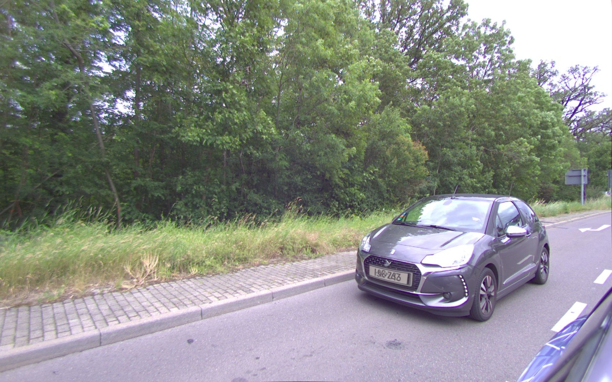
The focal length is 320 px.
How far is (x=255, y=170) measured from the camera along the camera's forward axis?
45.3ft

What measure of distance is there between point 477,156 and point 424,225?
20.8m

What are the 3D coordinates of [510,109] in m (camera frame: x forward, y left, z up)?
(24.71, -16.26, 5.88)

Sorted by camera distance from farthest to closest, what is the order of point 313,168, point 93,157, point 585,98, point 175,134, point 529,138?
1. point 585,98
2. point 529,138
3. point 313,168
4. point 175,134
5. point 93,157

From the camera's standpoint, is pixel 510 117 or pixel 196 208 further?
pixel 510 117

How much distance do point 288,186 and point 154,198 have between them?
5.22m

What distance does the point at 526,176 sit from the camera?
2938cm

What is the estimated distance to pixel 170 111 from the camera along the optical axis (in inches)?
505

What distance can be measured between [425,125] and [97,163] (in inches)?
801

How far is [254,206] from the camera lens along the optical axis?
13.0 metres

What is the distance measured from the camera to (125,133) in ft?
38.1

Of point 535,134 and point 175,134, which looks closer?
point 175,134

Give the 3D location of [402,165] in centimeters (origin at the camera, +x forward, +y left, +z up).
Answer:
(1745, -552, 118)

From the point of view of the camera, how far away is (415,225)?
14.6ft

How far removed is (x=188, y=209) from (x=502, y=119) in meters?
25.2

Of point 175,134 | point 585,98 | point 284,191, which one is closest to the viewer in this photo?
point 175,134

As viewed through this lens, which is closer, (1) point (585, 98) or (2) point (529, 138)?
(2) point (529, 138)

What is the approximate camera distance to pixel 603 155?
146 feet

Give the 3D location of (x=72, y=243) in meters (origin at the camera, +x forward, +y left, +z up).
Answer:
(4.92, 3.57, -0.84)

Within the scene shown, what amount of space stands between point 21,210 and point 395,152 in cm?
1632

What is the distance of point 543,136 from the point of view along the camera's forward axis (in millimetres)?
24710

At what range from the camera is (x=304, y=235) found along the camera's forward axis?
6.76 meters

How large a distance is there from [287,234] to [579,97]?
187 ft
